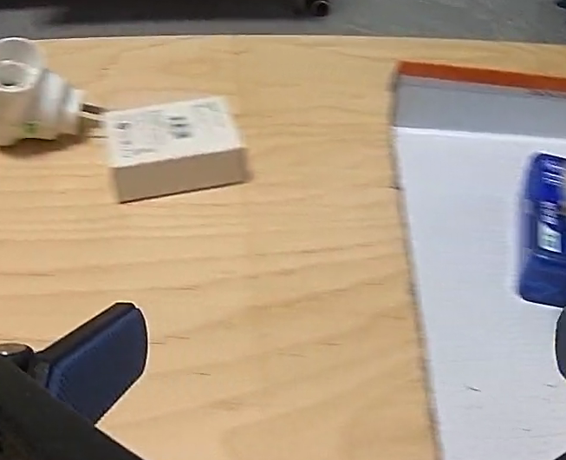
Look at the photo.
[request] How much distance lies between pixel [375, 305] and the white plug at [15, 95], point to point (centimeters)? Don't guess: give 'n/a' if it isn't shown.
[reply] 22.0 centimeters
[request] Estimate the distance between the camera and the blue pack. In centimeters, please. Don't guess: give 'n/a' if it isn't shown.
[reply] 28.2 centimeters
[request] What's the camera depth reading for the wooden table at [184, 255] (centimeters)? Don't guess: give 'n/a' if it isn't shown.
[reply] 30.9 centimeters
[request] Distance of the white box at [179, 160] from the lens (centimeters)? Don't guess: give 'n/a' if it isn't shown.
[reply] 32.7 centimeters
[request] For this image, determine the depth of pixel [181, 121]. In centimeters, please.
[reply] 34.9 centimeters
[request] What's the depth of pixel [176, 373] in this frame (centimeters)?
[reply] 26.0 centimeters
